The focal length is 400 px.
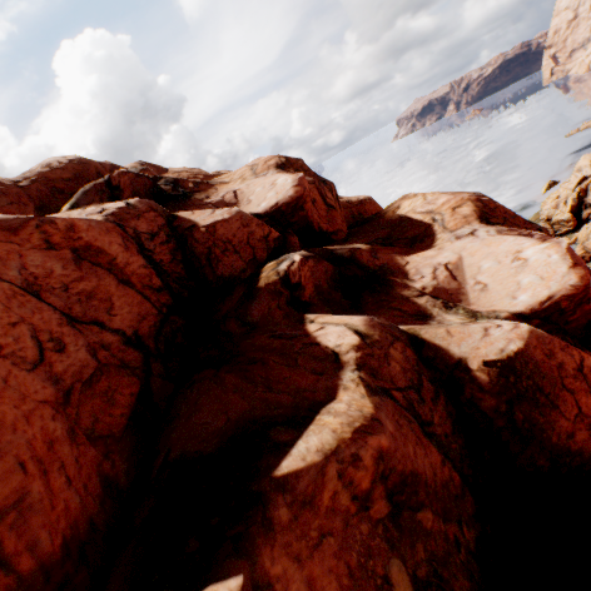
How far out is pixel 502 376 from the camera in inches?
604

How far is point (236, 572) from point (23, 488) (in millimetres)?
6109

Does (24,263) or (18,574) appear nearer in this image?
(18,574)

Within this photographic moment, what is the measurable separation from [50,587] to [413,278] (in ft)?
63.2

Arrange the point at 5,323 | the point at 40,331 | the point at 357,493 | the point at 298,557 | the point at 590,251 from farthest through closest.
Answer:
the point at 590,251
the point at 40,331
the point at 5,323
the point at 357,493
the point at 298,557

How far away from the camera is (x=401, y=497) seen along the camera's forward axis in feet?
35.4

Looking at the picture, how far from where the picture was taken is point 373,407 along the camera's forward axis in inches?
479

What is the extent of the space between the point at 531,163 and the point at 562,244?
6963 cm

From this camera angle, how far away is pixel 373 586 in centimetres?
883

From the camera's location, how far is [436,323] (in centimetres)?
1809

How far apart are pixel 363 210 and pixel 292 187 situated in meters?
15.5

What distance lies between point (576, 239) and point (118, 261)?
4577cm

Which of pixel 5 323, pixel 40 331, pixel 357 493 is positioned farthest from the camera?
pixel 40 331

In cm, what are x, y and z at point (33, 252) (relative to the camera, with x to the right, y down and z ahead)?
(-1117, -185, 1603)

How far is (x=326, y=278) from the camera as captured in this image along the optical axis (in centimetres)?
2096

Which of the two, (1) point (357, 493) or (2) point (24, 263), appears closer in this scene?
(1) point (357, 493)

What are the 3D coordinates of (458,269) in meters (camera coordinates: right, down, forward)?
(8.49, -1.40, 21.97)

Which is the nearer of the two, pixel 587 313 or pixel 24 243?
pixel 24 243

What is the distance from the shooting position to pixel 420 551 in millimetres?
10520

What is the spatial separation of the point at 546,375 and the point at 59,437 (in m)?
16.8

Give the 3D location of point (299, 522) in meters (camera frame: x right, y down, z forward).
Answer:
(0.05, 4.81, 8.64)

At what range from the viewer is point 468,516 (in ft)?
44.5

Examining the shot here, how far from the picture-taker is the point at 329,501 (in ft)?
31.2
